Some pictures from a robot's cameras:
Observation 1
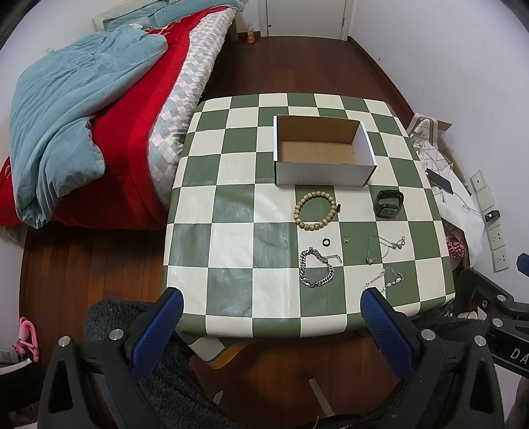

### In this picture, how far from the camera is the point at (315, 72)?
1341 mm.

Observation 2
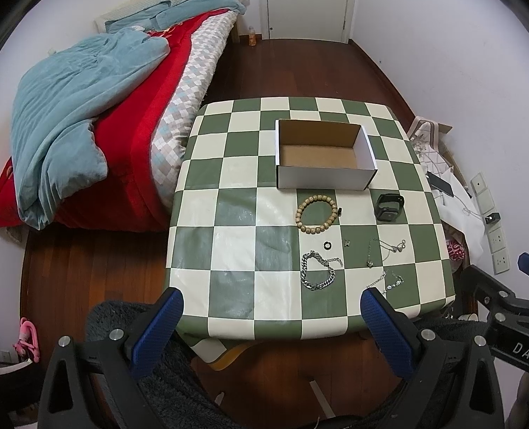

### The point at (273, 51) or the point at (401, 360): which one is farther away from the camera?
The point at (273, 51).

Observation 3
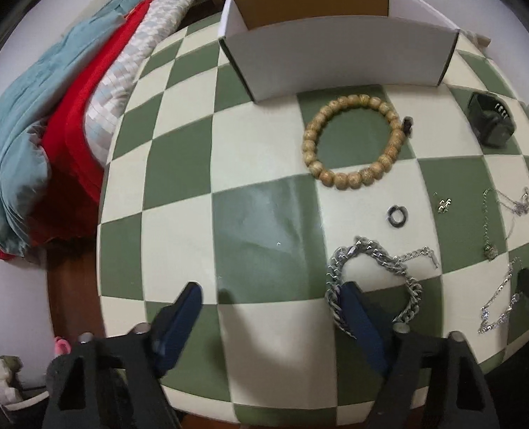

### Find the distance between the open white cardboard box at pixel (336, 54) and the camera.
117 mm.

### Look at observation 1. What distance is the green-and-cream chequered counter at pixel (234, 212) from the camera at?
388 mm.

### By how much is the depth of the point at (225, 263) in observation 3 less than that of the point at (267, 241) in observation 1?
222 mm.

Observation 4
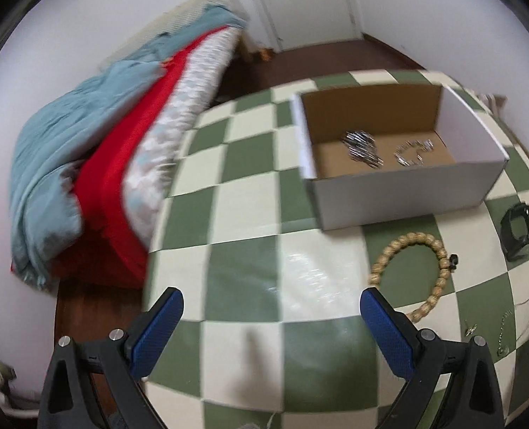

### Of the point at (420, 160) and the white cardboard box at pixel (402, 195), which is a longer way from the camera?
The point at (420, 160).

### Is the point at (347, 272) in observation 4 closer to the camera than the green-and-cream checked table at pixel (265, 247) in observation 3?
Nope.

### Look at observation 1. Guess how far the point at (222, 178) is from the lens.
421 mm.

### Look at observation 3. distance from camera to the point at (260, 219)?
142 mm.

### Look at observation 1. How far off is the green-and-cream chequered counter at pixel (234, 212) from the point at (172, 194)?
141 mm.

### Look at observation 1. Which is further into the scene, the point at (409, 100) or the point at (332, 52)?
The point at (332, 52).

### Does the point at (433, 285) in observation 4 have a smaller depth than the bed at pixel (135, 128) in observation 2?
Yep.

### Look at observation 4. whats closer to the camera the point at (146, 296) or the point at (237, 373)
The point at (237, 373).

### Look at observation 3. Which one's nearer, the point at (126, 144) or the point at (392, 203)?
The point at (392, 203).

